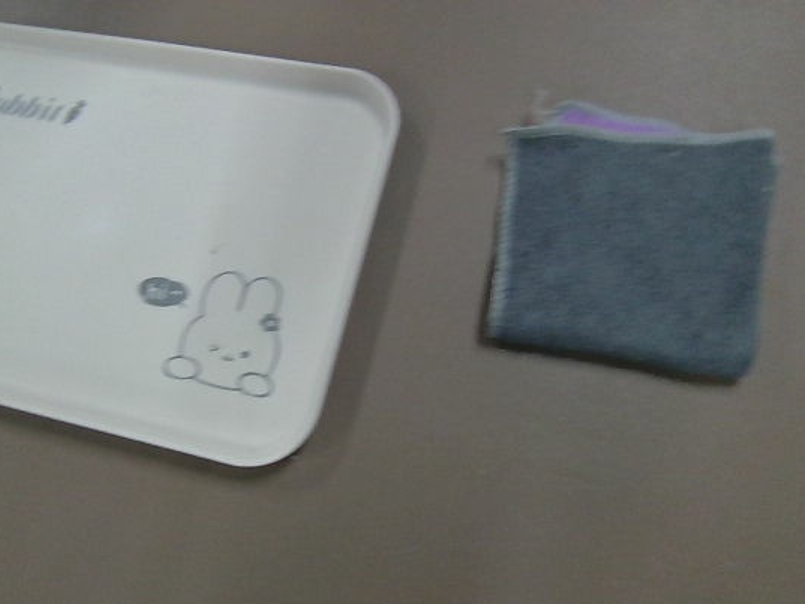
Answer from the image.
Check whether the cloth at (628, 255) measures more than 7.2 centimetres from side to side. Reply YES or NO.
YES
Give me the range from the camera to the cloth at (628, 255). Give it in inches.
13.2 inches
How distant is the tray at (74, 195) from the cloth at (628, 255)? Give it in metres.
0.302 metres
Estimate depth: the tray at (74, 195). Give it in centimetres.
39.9 centimetres
